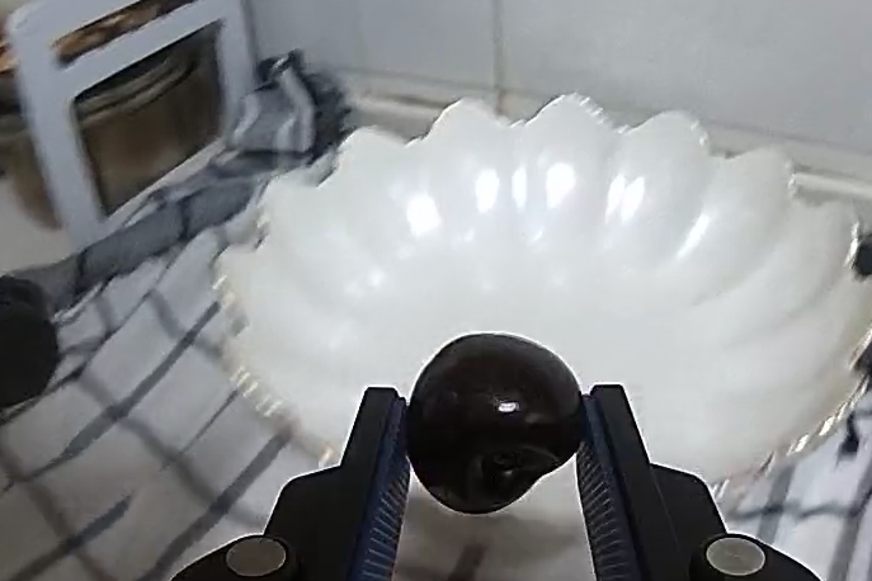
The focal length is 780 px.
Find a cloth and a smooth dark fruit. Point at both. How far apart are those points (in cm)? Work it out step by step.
Cloth: pixel (76, 468), depth ≈ 30.9 cm
Smooth dark fruit: pixel (491, 424), depth ≈ 11.2 cm
Offset in the image plane ≈ 21.2 cm
Depth offset = 30.9 - 11.2 = 19.7 cm
Distance = √(offset in the image plane² + depth offset²) = √(21.2² + 19.7²) = 28.9 cm
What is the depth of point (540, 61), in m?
0.48
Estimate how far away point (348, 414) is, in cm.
32.3
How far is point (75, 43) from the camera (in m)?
0.41
